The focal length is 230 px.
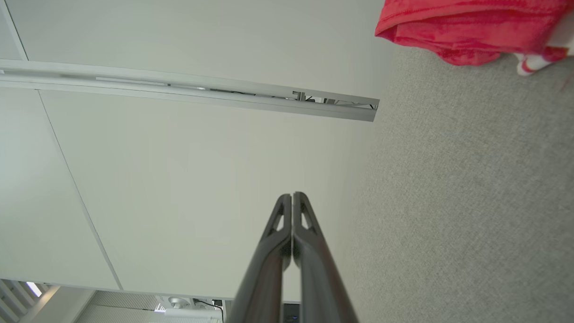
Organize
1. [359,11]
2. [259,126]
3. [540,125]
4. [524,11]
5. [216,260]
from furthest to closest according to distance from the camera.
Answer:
[216,260] > [259,126] > [359,11] > [540,125] > [524,11]

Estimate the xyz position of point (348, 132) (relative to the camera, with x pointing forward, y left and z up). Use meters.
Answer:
(0.730, -0.191, 0.091)

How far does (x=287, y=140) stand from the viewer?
2.460 feet

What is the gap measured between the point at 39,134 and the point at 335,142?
952mm

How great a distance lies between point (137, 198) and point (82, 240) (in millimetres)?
356

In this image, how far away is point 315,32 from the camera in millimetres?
623

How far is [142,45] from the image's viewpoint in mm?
654

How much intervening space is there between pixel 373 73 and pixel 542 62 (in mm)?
572

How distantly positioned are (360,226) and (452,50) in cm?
28.7

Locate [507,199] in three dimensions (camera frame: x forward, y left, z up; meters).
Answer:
(0.138, -0.139, -0.023)

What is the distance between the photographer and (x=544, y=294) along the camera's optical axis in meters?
0.110

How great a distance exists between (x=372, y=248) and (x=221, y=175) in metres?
0.597

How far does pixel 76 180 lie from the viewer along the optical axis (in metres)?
0.821

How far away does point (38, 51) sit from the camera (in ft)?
2.175

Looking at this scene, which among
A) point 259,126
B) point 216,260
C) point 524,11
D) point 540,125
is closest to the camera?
point 524,11

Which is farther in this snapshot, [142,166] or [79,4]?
[142,166]

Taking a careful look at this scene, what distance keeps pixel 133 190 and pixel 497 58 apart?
988 mm

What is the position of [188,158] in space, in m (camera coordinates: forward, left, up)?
(0.775, 0.327, 0.009)

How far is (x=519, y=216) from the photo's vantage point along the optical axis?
0.130 meters

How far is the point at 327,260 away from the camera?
6.7 cm

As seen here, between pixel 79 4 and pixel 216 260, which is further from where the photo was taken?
pixel 216 260

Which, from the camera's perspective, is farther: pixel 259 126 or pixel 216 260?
pixel 216 260

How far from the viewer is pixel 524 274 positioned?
0.397 ft
